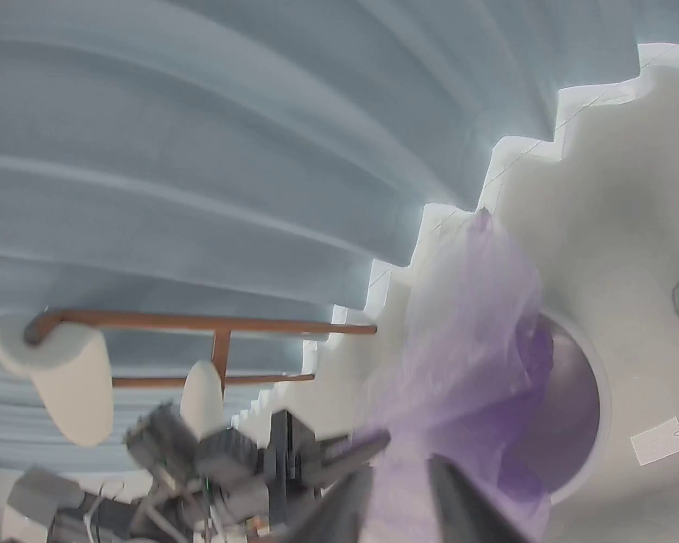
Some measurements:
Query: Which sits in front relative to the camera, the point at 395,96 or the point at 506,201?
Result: point at 395,96
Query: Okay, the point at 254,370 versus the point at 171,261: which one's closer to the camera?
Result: point at 171,261
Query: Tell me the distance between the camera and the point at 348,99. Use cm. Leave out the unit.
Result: 37.7
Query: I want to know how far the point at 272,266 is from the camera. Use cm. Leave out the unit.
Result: 60.8
